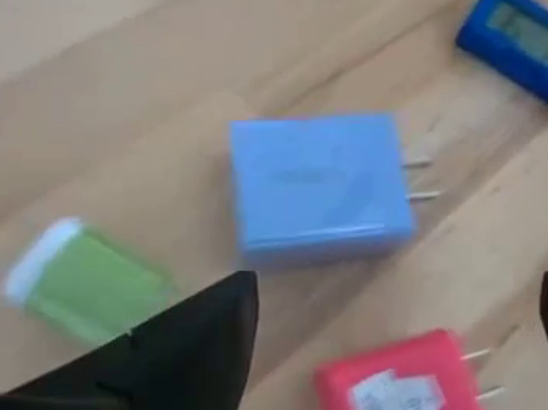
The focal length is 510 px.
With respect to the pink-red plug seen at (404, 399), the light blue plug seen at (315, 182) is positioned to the left in the frame.
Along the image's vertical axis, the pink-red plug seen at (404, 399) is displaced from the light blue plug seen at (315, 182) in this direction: down.
